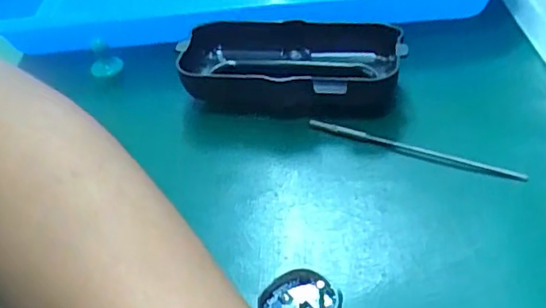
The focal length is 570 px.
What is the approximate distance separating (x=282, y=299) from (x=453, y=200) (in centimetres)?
8.7

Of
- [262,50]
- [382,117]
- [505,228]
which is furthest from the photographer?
[262,50]

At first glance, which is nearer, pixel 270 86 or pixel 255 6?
pixel 270 86

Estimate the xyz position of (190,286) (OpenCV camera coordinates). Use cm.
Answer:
(-2.2, 3.6, 15.7)

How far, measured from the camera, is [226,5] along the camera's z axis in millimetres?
314

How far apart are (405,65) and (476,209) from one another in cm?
8.0

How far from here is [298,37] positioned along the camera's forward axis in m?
0.307

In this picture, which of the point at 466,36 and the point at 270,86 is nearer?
the point at 270,86

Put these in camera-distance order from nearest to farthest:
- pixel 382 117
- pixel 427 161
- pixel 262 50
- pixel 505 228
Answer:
pixel 505 228, pixel 427 161, pixel 382 117, pixel 262 50

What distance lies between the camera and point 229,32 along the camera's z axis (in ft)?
1.046

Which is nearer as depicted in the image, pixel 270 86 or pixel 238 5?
pixel 270 86

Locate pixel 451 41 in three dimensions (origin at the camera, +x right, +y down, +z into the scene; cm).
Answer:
(10.1, -6.4, 32.7)

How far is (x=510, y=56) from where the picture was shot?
1.003 ft

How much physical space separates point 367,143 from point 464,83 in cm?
6.9

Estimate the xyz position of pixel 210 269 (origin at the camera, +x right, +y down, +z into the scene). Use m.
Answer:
(-0.018, 0.033, 0.166)

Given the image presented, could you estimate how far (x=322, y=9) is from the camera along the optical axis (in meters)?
0.324

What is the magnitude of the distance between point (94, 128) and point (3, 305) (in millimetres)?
65

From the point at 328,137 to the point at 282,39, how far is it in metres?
0.067

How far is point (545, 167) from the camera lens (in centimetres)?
24.1

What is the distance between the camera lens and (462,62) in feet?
1.024

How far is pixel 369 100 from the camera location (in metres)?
0.275

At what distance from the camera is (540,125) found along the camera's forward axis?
0.264 meters

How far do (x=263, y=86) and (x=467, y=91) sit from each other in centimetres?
10.4
